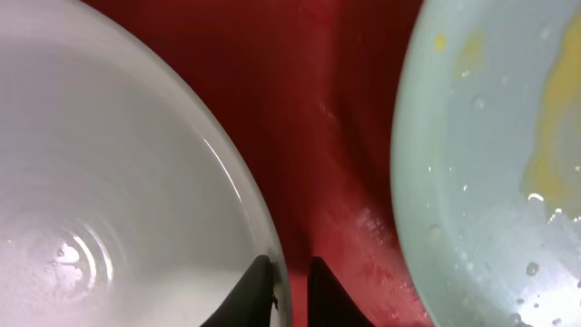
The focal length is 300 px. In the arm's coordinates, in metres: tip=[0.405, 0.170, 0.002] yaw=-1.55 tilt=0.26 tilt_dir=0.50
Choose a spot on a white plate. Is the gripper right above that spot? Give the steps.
White plate: at (138, 228)
Going straight down, the gripper lands at: (290, 255)
Gap right in the picture ≈ -0.055 m
Gap up in the picture ≈ 0.008 m
Picture right, in the arm's axes = (cos(yaw), sin(yaw)) = (cos(-1.55), sin(-1.55)) = (0.021, -1.000)
Picture up, in the arm's axes = (-sin(yaw), cos(yaw)) = (1.000, 0.021)
Move = gap right · picture right + gap up · picture up = -0.055 · (0.021, -1.000) + 0.008 · (1.000, 0.021) = (0.007, 0.055) m
Goal = tip + move = (0.405, 0.170) + (0.007, 0.055) = (0.412, 0.225) m
Distance to move = √(0.007² + 0.055²) = 0.055 m
Lined up (within 0.02 m)? 0.055 ≥ 0.02, so no
